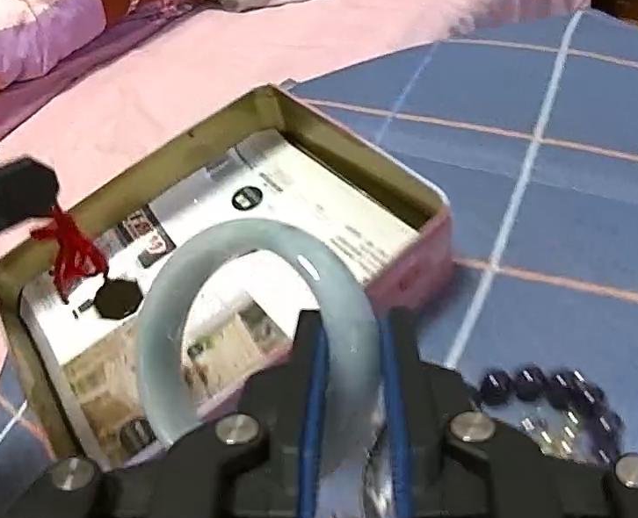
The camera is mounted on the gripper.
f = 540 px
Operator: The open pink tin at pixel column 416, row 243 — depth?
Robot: Roughly 21.4cm.
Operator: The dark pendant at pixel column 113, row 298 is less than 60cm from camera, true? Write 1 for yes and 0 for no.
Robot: 1
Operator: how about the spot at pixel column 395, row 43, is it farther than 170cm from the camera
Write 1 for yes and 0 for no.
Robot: 0
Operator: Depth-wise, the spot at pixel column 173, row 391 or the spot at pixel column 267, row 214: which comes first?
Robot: The spot at pixel column 173, row 391.
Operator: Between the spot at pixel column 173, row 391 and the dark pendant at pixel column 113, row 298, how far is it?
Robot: Roughly 15.9cm.
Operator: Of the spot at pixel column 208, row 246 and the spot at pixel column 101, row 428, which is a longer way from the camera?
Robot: The spot at pixel column 101, row 428.
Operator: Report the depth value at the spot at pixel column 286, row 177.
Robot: Roughly 31.3cm.
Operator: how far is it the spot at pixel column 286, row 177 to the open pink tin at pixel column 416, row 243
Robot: Roughly 12.2cm.
